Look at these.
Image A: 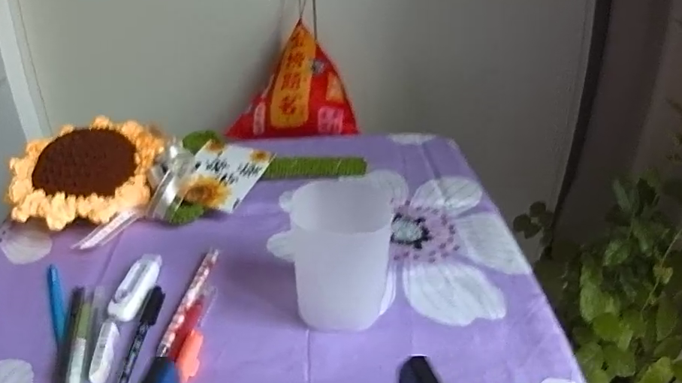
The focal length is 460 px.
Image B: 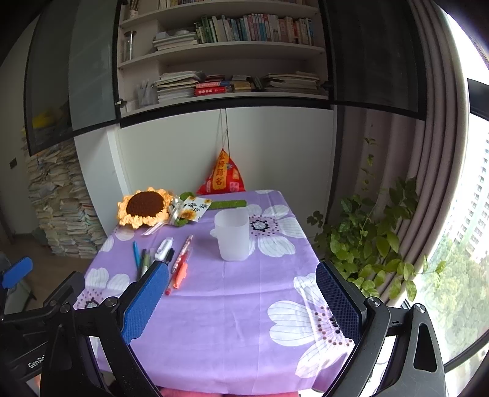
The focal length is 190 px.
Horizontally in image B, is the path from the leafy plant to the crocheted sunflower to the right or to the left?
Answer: left
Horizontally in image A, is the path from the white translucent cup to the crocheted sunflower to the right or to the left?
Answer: left
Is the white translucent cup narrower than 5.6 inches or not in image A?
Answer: yes
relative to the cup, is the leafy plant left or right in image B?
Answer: right
